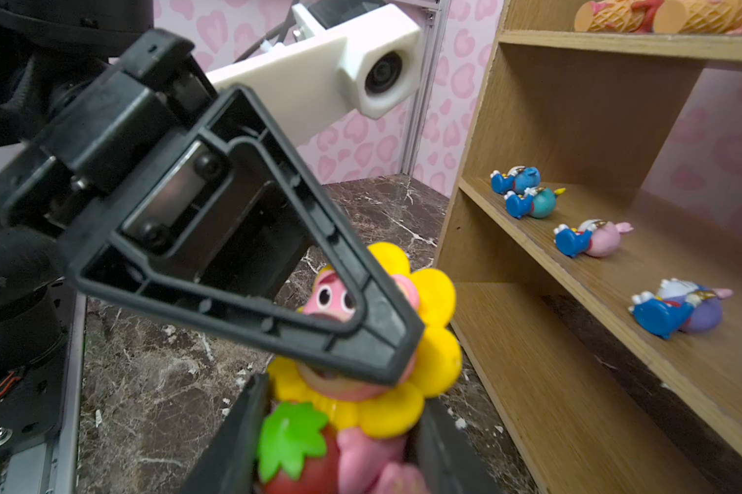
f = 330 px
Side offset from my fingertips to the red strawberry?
Left by 0.7 centimeters.

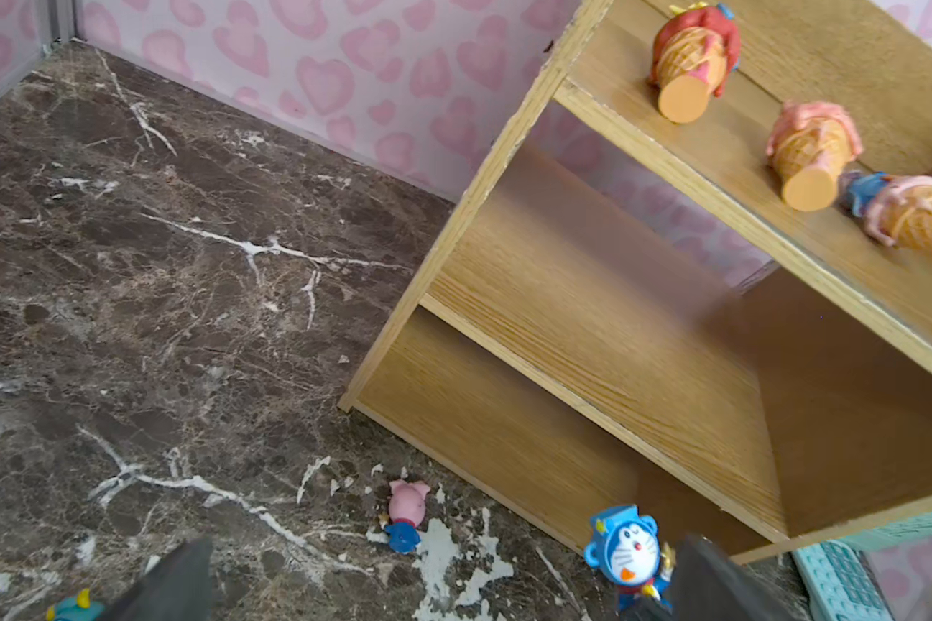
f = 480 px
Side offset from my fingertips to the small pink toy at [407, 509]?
Left by 2.9 centimeters.

